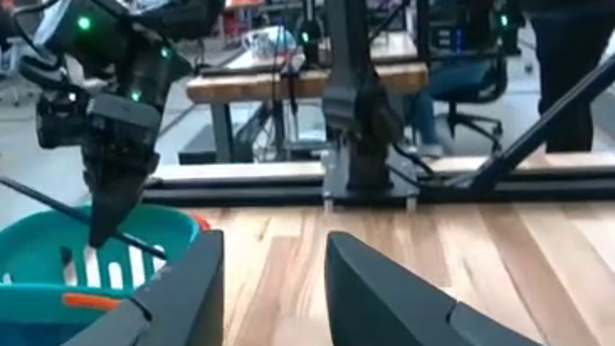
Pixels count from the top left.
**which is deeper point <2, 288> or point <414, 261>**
Point <414, 261>.

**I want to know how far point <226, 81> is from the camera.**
184.0cm.

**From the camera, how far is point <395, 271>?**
8.7cm.

